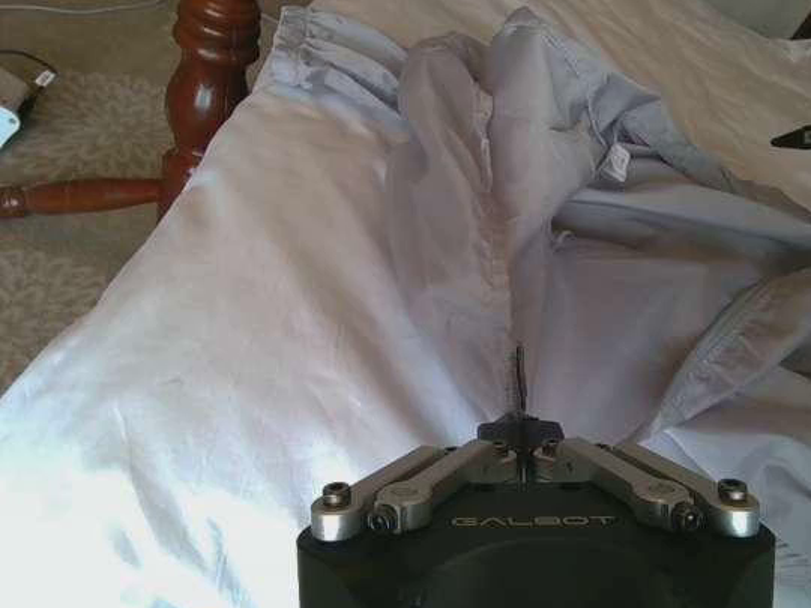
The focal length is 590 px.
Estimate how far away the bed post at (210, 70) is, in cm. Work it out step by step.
True span ≈ 8.3 cm
Opposite edges: (178, 66), (245, 75)
Span in pixels = √((245 − 178)² + (75 − 66)²) = 68 px
Distance = focal length × true span / span in pixels = 590 × 8.3 / 68 = 72.0 cm
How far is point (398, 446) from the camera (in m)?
0.235
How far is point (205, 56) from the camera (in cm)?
74.8
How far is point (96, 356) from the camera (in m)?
0.218
